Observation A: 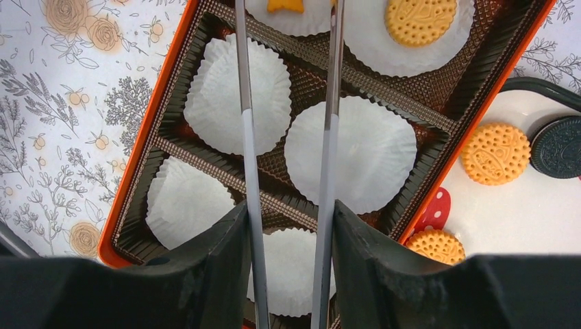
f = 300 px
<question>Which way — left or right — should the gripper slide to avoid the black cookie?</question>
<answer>Left</answer>
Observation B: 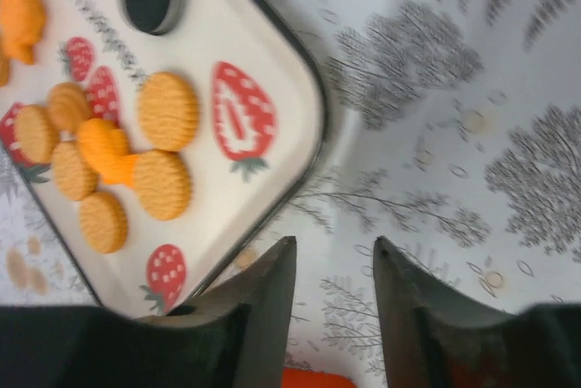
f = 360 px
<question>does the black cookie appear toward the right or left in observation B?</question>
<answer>Left</answer>
